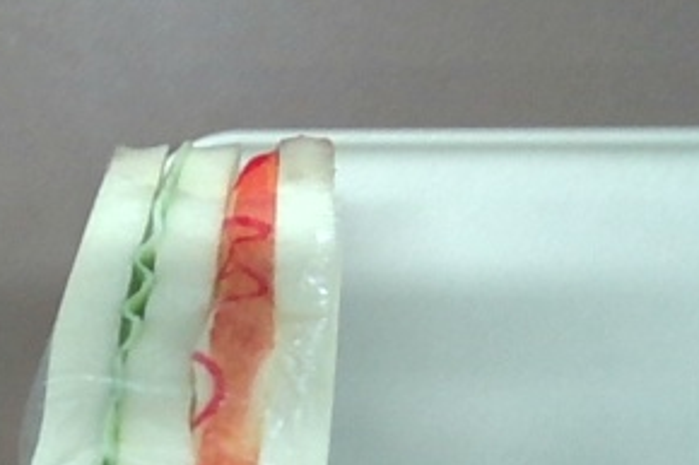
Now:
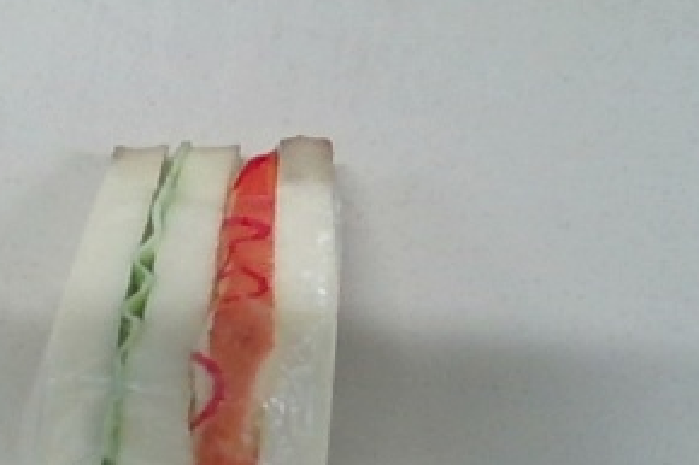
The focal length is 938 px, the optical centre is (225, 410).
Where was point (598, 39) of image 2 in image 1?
out of view
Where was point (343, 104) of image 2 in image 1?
out of view
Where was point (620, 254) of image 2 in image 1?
out of view
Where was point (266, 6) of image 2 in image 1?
out of view
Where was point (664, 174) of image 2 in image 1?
out of view
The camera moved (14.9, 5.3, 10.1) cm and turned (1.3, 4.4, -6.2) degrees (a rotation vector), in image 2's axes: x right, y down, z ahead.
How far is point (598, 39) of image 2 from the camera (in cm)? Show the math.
In image 1: out of view, so can't triangulate
Depth by eye ~ 20.3 cm
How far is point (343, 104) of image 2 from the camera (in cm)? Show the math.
In image 1: out of view, so can't triangulate
Depth by eye ~ 20.5 cm
